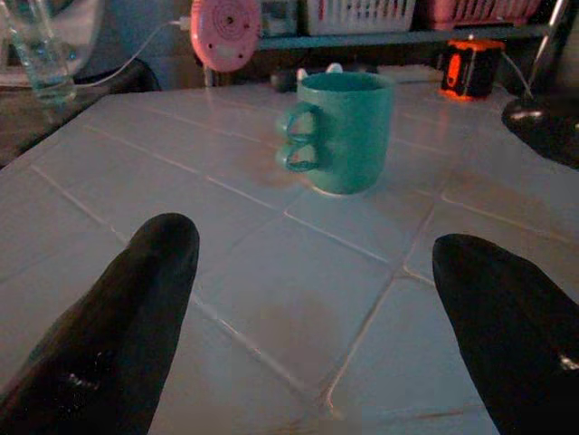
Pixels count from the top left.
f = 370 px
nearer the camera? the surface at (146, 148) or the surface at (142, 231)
The nearer one is the surface at (142, 231).
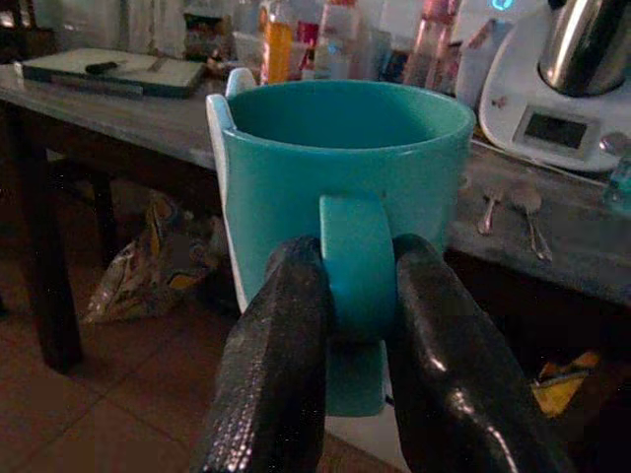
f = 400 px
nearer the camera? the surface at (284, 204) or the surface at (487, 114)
The nearer one is the surface at (284, 204).
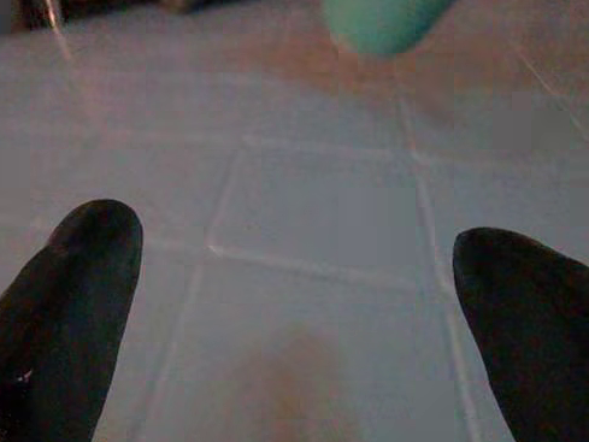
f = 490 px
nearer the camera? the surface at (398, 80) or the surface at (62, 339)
The nearer one is the surface at (62, 339).
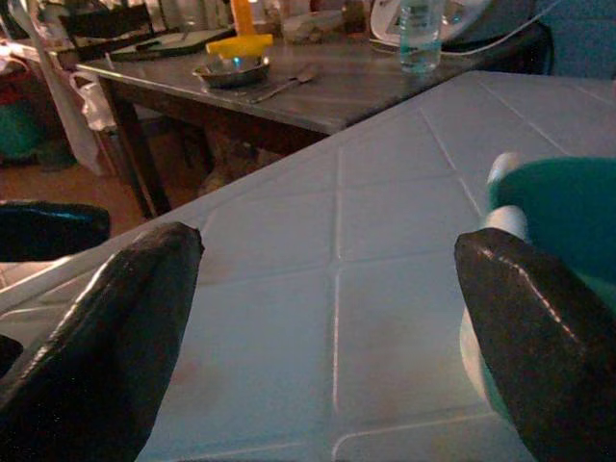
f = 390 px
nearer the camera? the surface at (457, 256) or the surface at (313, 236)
The nearer one is the surface at (457, 256).
